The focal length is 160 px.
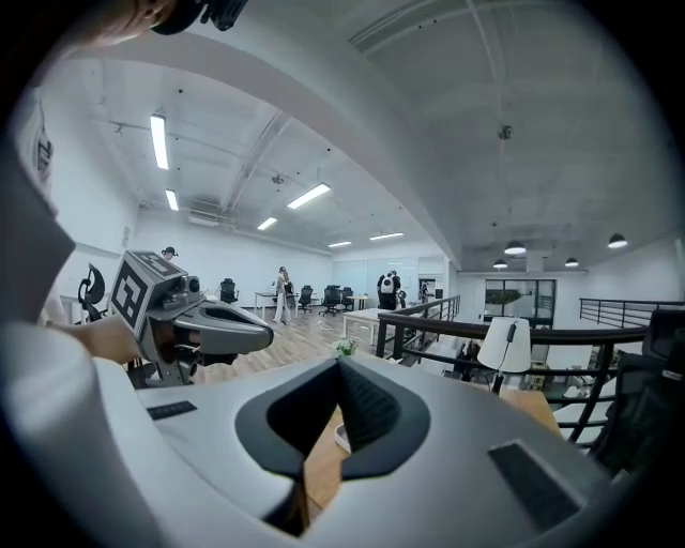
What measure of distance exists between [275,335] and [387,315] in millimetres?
2840

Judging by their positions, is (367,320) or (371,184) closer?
(367,320)

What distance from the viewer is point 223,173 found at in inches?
108.21

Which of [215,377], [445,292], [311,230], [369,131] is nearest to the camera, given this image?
[369,131]

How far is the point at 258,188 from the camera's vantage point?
3580mm

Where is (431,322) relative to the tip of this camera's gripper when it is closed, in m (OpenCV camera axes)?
(0.579, 0.260, 0.804)

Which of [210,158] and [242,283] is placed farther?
[242,283]

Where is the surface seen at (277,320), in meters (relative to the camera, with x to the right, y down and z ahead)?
(-1.745, 1.320, 4.196)

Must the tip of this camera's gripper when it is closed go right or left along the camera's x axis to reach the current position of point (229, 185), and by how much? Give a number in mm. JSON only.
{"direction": "left", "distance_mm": 2706}

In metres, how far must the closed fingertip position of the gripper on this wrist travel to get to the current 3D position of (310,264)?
6.69

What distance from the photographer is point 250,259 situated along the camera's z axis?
5506mm

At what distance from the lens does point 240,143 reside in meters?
1.93

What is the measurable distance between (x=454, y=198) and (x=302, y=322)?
16.667ft

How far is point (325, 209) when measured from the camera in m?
4.70

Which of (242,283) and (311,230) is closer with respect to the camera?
(242,283)

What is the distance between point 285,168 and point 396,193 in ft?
8.61

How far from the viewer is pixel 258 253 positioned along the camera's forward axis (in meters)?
5.68

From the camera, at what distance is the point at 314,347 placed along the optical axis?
2.70 meters

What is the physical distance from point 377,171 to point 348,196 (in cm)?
301.0

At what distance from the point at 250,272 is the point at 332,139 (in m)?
5.71

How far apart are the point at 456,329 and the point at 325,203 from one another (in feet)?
14.38

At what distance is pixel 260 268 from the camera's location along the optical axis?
5717 mm

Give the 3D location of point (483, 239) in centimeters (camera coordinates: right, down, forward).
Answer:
(517.5, -122.8, 466.7)

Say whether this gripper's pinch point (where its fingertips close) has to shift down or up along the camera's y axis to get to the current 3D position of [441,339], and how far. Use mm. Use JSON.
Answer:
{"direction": "down", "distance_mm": 1314}

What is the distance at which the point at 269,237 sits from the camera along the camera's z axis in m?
5.60

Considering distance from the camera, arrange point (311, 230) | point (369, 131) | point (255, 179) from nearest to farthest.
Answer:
point (369, 131) → point (255, 179) → point (311, 230)

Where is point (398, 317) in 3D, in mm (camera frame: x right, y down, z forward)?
(406, 312, 1071)
